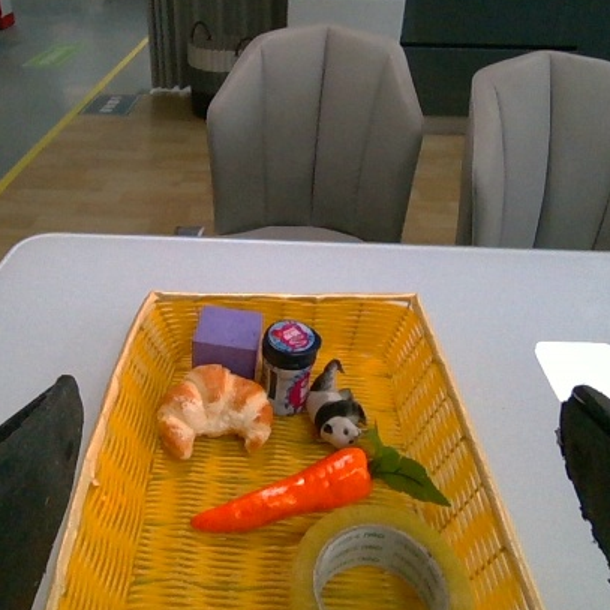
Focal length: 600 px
Judging by the photo, is the tray-basket located at <105, 523> left of the gripper fingertips or right of them?
Answer: left
Should the robot move its gripper left or right to line up with the tape located at <384, 562>?
Answer: right
If the gripper moves 0.08m straight forward, do its fingertips overshoot the position level with the tape located at <384, 562>?
Answer: no
In the photo, which way is away from the tape located at <384, 562> for the gripper, vertically speaking?
Answer: up
